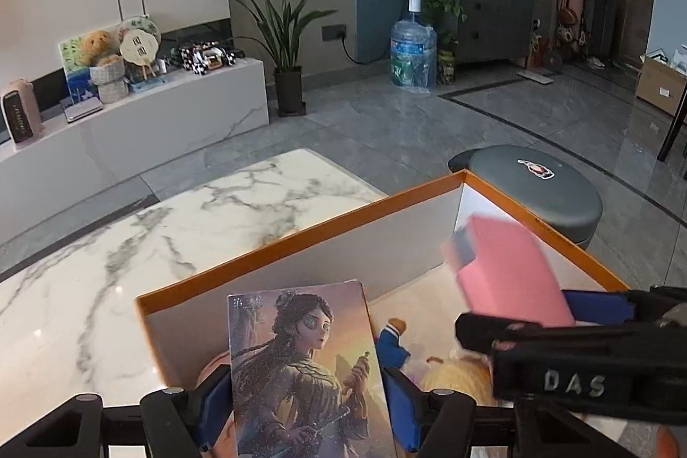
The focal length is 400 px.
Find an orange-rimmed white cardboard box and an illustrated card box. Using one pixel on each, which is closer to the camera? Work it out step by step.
Orange-rimmed white cardboard box: at (386, 244), depth ~ 32.7 cm
Illustrated card box: at (306, 381), depth ~ 13.3 cm
Depths: 13.3 < 32.7
Closer: illustrated card box
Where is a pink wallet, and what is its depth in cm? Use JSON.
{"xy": [504, 276], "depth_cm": 18.3}
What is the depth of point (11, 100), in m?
0.93
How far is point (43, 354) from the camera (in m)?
0.34
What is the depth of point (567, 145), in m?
1.56
